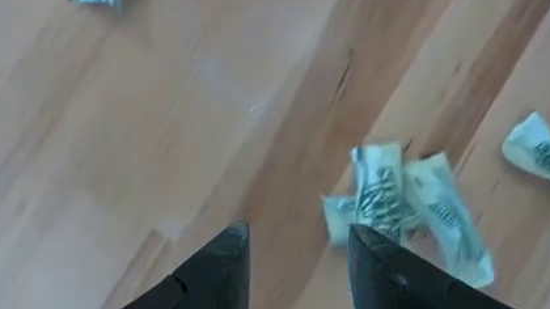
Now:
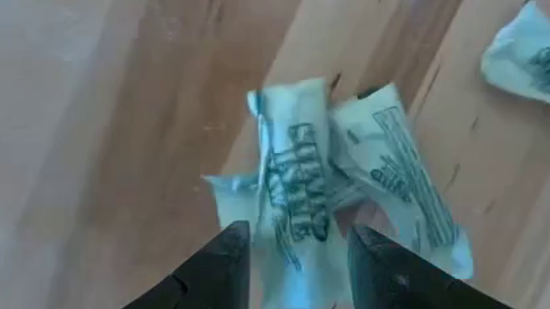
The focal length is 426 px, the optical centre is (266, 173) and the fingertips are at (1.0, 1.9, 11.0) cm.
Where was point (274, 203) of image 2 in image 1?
[365, 216]
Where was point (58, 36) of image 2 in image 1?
[247, 98]
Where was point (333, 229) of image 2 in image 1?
[403, 240]
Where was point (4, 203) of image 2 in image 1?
[195, 197]
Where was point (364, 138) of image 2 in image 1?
[426, 183]
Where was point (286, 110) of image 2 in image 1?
[375, 160]
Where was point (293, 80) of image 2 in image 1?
[382, 142]
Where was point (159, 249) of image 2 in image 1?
[285, 240]
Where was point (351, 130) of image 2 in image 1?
[417, 177]
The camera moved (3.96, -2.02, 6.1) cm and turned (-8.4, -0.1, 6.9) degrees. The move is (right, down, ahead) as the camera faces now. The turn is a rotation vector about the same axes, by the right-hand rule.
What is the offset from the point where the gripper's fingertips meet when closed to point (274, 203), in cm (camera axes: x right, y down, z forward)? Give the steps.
Match in image 1: (365, 216)
Lens distortion: small
Corrected for the turn = (365, 216) rotated by (8.4, 0.1, -6.9) degrees = (366, 141)
Parallax in x = 366 - 274 = 92 px
Pixels from centre = 366 - 266 = 100 px
Depth = (focal length * move right - pixels from centre * move ahead) / parallax = (426 * 3.96 - 100 * 6.1) / 92 = (1686.96 - 610) / 92 = 1076.96 / 92 = 11.7 cm
Right of the camera = (x - centre x) * depth / focal length = (274 - 266) * 11.7 / 426 = 0.2 cm
Down from the camera = (y - centre y) * depth / focal length = (203 - 173) * 11.7 / 426 = 0.8 cm
Offset = (right, down, depth) - fingertips = (0.2, 0.8, 11.7) - (1.0, 1.9, 11.0) = (-0.8, -1.1, 0.7) cm
If I closed now, would that point be between the fingertips? maybe
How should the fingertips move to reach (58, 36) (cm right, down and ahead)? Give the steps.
Match in image 1: (247, 98)
Lens distortion: small
Corrected for the turn = (247, 98) rotated by (8.4, 0.1, -6.9) degrees = (234, 35)
Parallax in x = 234 - 58 = 176 px
Pixels from centre = 234 - 266 = -32 px
Depth = (focal length * move right - pixels from centre * move ahead) / parallax = (426 * 3.96 - (-32) * 6.1) / 176 = (1686.96 - (-195.2)) / 176 = 1882.16 / 176 = 10.7 cm
Right of the camera = (x - centre x) * depth / focal length = (58 - 266) * 10.7 / 426 = -5.2 cm
Down from the camera = (y - centre y) * depth / focal length = (36 - 173) * 10.7 / 426 = -3.4 cm
Offset = (right, down, depth) - fingertips = (-5.2, -3.4, 10.7) - (1.0, 1.9, 11.0) = (-6.2, -5.3, -0.3) cm
If I closed now, would that point be between the fingertips? no
